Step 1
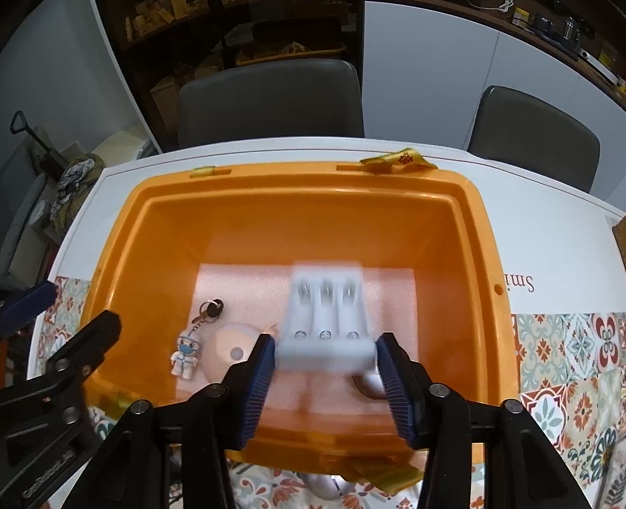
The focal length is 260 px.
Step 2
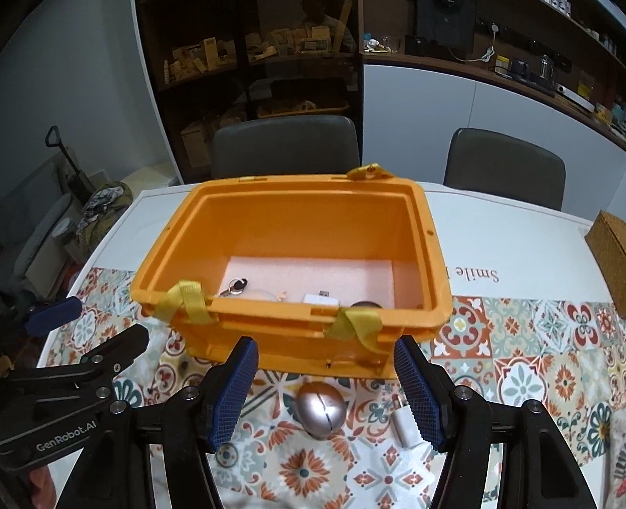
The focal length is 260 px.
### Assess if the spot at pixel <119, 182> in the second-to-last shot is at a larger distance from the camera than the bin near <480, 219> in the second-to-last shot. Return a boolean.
True

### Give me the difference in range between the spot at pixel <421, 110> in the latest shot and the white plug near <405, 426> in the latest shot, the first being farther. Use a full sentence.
The spot at pixel <421, 110> in the latest shot sits deeper in the scene than the white plug near <405, 426> in the latest shot, by 53.4 cm.

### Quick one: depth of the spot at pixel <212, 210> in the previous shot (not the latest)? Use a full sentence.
Measured from the camera, the spot at pixel <212, 210> in the previous shot (not the latest) is 21.6 cm away.

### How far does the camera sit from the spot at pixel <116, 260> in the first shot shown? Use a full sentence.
The camera sees the spot at pixel <116, 260> in the first shot shown at a depth of 17.5 cm.

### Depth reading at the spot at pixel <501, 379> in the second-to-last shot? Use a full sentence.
In camera coordinates, the spot at pixel <501, 379> in the second-to-last shot has a depth of 10.2 cm.

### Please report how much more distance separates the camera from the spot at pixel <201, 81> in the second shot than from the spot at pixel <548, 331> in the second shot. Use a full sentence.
The camera's distance to the spot at pixel <201, 81> in the second shot is greater than its distance to the spot at pixel <548, 331> in the second shot by 78.7 cm.

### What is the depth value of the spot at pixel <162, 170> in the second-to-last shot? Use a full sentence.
The picture puts the spot at pixel <162, 170> in the second-to-last shot at a depth of 44.2 cm.

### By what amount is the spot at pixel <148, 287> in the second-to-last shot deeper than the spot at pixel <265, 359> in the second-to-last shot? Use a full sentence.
Behind the spot at pixel <265, 359> in the second-to-last shot, at a greater camera distance, sits the spot at pixel <148, 287> in the second-to-last shot, by 11.2 cm.

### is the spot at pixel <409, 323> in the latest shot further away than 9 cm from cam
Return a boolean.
True

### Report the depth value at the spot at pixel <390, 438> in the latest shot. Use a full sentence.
The distance between the lens and the spot at pixel <390, 438> in the latest shot is 22.7 cm.

